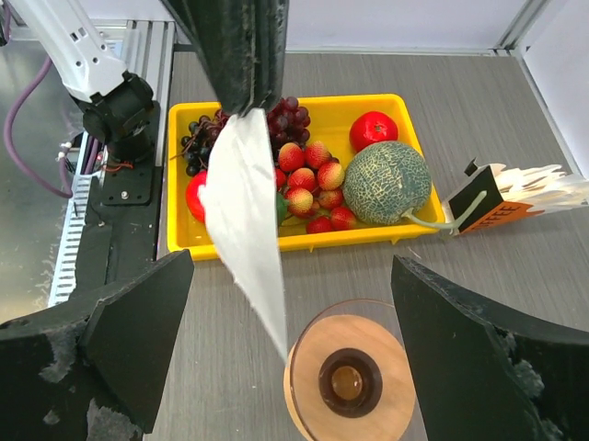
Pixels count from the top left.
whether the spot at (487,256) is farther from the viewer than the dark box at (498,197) Yes
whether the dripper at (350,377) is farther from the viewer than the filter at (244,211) Yes
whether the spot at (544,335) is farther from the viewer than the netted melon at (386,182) No
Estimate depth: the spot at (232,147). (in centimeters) 15.6cm
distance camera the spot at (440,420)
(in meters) 0.101m
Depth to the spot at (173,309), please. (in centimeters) 13.2cm
